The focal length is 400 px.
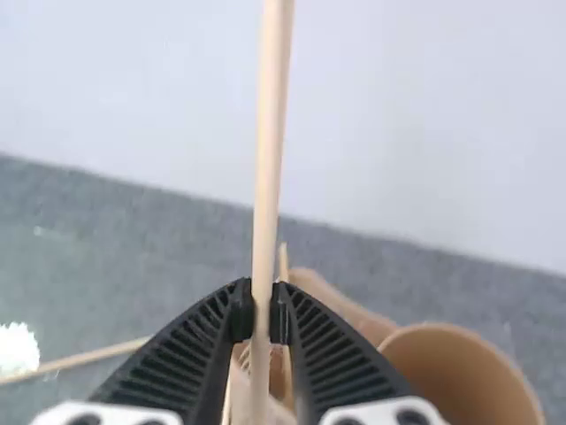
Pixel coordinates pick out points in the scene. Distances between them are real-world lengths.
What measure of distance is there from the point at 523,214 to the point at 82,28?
51.0cm

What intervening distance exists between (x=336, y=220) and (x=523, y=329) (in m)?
0.235

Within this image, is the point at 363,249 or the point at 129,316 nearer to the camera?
the point at 129,316

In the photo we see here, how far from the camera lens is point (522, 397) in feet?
0.605

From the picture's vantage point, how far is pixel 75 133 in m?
0.500

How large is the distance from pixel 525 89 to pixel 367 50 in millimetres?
146

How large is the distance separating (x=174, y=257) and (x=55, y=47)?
25.7cm

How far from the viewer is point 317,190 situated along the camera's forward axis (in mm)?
484

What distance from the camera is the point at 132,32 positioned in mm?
398

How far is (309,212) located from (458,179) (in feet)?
0.587

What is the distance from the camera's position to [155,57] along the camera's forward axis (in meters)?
0.411

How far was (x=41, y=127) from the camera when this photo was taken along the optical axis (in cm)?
50.6

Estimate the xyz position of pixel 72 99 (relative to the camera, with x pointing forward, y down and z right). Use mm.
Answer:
(467, -132, -256)

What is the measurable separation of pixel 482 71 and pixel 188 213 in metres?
0.340

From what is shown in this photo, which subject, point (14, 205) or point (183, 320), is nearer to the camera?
point (183, 320)

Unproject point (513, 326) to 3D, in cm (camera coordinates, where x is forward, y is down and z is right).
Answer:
(42.5, 12.0, 23.5)

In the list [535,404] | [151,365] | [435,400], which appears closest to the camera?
[151,365]

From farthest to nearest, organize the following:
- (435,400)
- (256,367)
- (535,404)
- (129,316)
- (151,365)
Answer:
1. (129,316)
2. (435,400)
3. (535,404)
4. (256,367)
5. (151,365)

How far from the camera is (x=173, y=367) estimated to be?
8.7cm

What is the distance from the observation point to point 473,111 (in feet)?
1.250

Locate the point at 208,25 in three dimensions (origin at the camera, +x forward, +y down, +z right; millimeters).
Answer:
(379, -178, -79)

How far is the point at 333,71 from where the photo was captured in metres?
0.382
